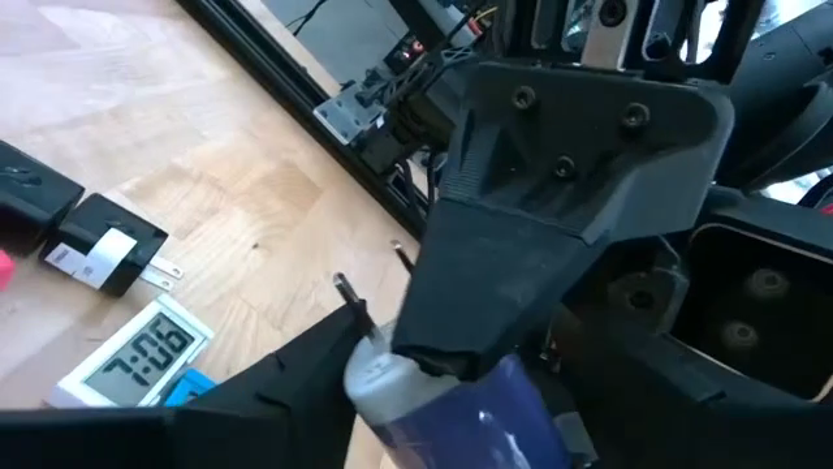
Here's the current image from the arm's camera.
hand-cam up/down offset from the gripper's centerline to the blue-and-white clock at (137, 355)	59 mm down
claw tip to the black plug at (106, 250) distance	174 mm
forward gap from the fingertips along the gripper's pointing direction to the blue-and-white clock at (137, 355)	63 mm
